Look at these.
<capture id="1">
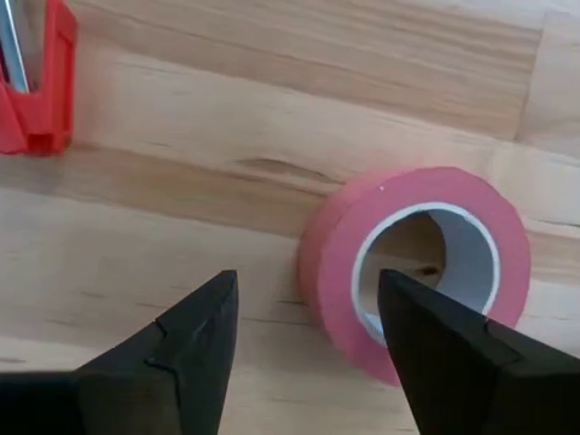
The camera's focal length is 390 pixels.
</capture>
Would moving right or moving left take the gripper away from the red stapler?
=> right
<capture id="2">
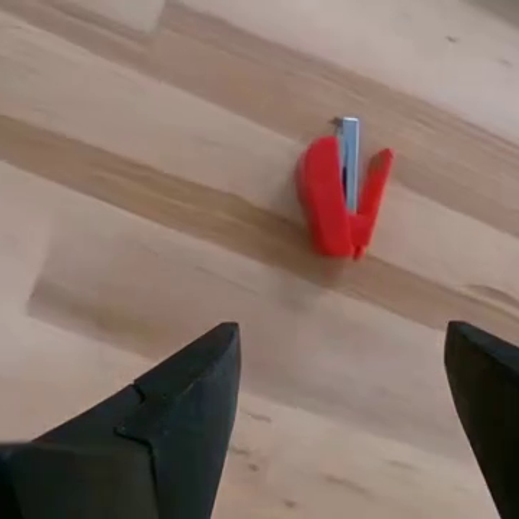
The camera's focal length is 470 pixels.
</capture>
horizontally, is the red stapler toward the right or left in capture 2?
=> right
